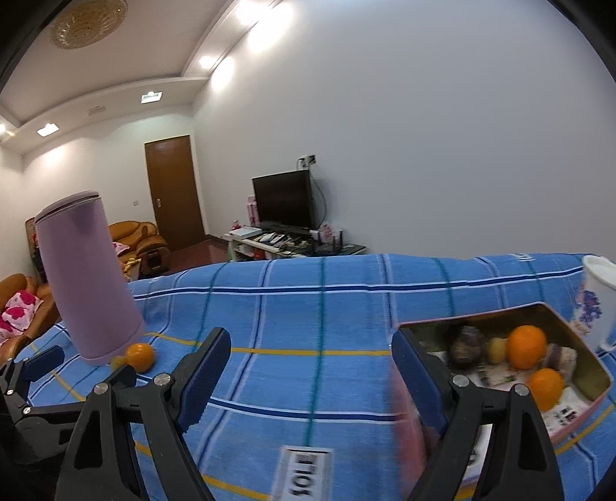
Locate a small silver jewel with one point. There isn't a small silver jewel in this view.
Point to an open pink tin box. column 474, row 319
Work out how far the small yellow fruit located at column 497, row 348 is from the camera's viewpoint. 16.0 centimetres, roughly.
